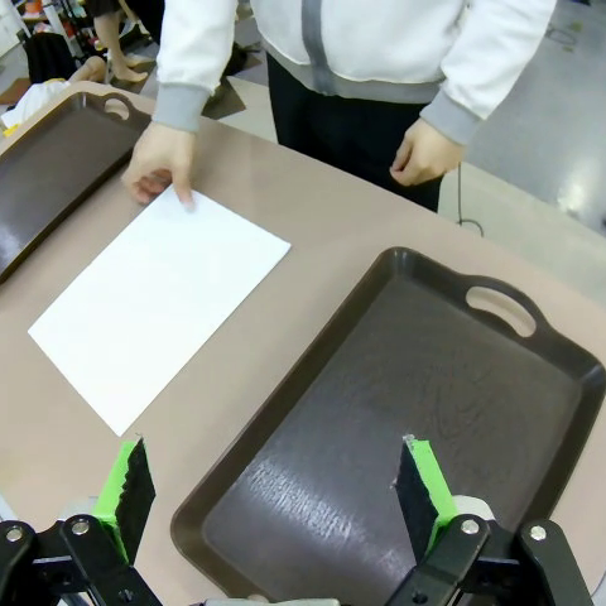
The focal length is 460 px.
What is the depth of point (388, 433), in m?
0.42
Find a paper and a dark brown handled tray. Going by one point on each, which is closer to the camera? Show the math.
Paper: at (150, 299), depth ~ 53.6 cm
Dark brown handled tray: at (293, 516), depth ~ 39.5 cm
Depths: 39.5 < 53.6
Closer to the camera: dark brown handled tray
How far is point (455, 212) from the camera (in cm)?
160.9
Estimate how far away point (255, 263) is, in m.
0.54
